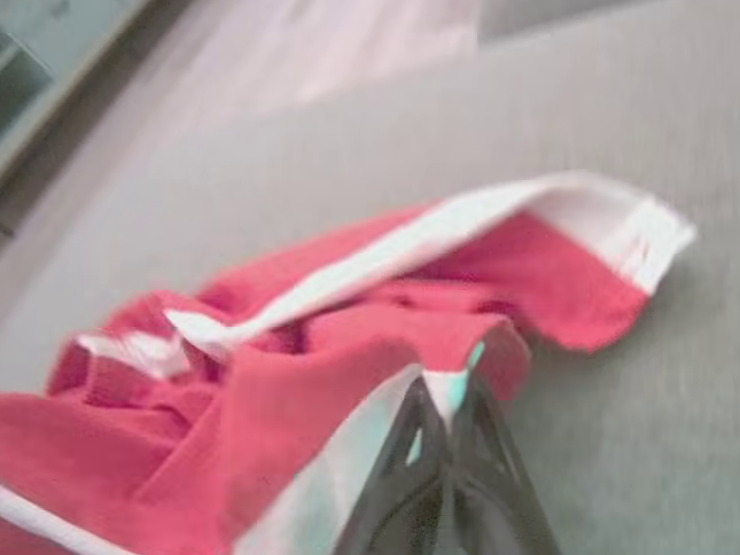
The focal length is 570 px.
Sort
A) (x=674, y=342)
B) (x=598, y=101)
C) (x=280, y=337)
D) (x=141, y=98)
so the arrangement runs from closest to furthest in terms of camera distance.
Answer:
(x=674, y=342) → (x=280, y=337) → (x=598, y=101) → (x=141, y=98)

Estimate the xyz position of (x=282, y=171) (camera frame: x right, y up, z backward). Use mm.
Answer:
(-60, 73, -419)

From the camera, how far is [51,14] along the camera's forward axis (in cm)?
215.4

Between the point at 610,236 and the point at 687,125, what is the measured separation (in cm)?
8.6

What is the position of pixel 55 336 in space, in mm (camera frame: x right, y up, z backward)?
(-241, -47, -463)

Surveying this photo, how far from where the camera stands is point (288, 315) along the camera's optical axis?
22.5 centimetres

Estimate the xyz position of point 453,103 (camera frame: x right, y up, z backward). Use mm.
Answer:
(52, 106, -355)

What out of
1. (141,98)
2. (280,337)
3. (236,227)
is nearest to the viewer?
(280,337)

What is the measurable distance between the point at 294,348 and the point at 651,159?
0.172 metres

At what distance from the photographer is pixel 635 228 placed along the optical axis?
0.643 ft

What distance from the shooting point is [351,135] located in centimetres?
39.8

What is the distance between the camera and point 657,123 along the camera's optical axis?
0.824ft

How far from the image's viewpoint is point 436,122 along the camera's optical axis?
35.1 centimetres

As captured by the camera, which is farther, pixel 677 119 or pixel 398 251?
pixel 677 119

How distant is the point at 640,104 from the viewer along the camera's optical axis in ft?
0.870

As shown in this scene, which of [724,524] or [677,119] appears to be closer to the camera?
[724,524]

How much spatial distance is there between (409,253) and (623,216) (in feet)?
0.259

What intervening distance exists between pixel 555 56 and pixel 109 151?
6.514ft

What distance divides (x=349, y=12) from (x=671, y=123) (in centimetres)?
158.5

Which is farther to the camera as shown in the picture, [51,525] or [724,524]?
[51,525]

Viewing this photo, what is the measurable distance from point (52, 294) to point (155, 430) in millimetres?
334

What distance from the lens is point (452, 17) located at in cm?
134.0

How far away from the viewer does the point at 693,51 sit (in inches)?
10.66
